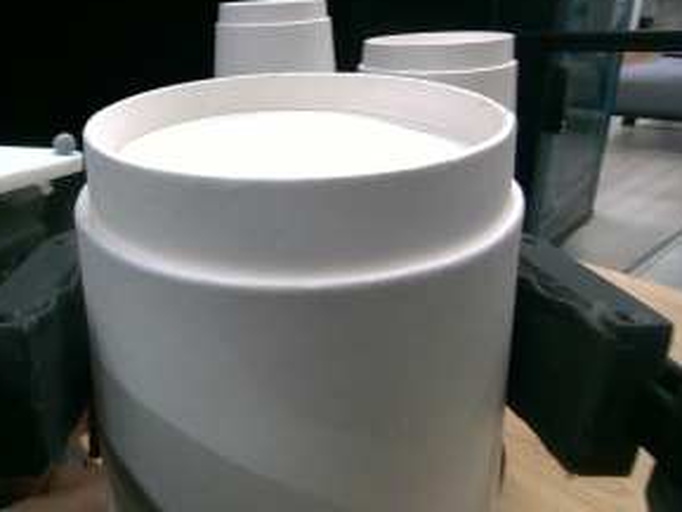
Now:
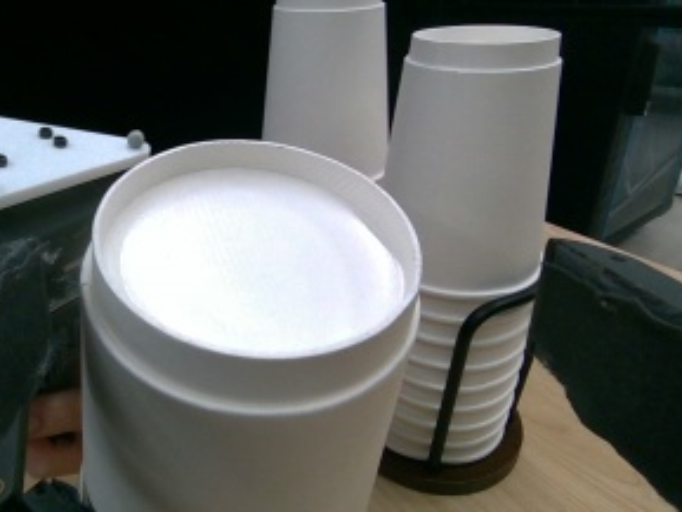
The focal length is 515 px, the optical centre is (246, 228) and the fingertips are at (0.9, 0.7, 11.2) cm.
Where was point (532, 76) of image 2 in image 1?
[490, 76]
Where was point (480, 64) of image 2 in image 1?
[438, 66]
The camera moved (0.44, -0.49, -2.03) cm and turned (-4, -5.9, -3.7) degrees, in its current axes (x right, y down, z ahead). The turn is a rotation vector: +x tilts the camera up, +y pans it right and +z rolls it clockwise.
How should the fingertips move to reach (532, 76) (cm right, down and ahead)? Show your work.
Match in image 1: (490, 76)
Lens distortion: small
With the camera's turn undone = (490, 76) rotated by (4, 5.9, 3.7) degrees = (577, 45)
Disparity in x = 577 - 532 = 45 px
Pixels from centre = 577 - 246 = 331 px
Depth = (focal length × move right - pixels from centre × move ahead) / disparity = (515 × 0.44 - 331 × (-2.03)) / 45 = (226.6 - (-671.93)) / 45 = 898.53 / 45 = 20.0 cm
Right of the camera = (x - centre x) × depth / focal length = (532 - 246) × 20.0 / 515 = 11.1 cm
Down from the camera = (y - centre y) × depth / focal length = (76 - 228) × 20.0 / 515 = -5.9 cm
From the fingertips = (right, down, depth) - fingertips = (11.1, -5.9, 20.0) - (0.9, 0.7, 11.2) = (10.2, -6.6, 8.8) cm
Would the fingertips close on that exact spot? no
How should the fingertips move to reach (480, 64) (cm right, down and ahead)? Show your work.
Match in image 1: (438, 66)
Lens distortion: small
With the camera's turn undone = (438, 66) rotated by (4, 5.9, 3.7) degrees = (519, 32)
Disparity in x = 519 - 480 = 39 px
Pixels from centre = 519 - 246 = 273 px
Depth = (focal length × move right - pixels from centre × move ahead) / disparity = (515 × 0.44 - 273 × (-2.03)) / 39 = (226.6 - (-554.19)) / 39 = 780.79 / 39 = 20.0 cm
Right of the camera = (x - centre x) × depth / focal length = (480 - 246) × 20.0 / 515 = 9.1 cm
Down from the camera = (y - centre y) × depth / focal length = (64 - 228) × 20.0 / 515 = -6.4 cm
From the fingertips = (right, down, depth) - fingertips = (9.1, -6.4, 20.0) - (0.9, 0.7, 11.2) = (8.2, -7.1, 8.8) cm
Would the fingertips close on that exact spot? no
